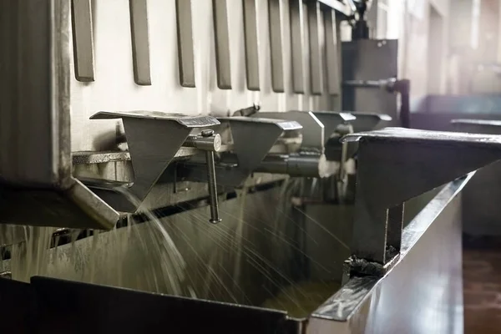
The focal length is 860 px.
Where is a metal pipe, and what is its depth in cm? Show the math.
Pixel: (210, 149)
Endpoints: (204, 130), (216, 223)
Apparent span = √((216 − 204)² + (223 − 130)²) = 94 px
True span ≈ 16.8 cm
Distance from the camera = focal length × true span / apparent span = 860 × 16.8 / 94 = 153.7 cm
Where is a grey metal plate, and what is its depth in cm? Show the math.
Pixel: (162, 117)
Endpoints: (95, 113), (219, 122)
Apparent span = √((219 − 95)² + (122 − 113)²) = 124 px
True span ≈ 21.0 cm
Distance from the camera = focal length × true span / apparent span = 860 × 21.0 / 124 = 145.6 cm
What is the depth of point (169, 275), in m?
1.938
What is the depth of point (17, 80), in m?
1.269
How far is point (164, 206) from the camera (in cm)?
191.2
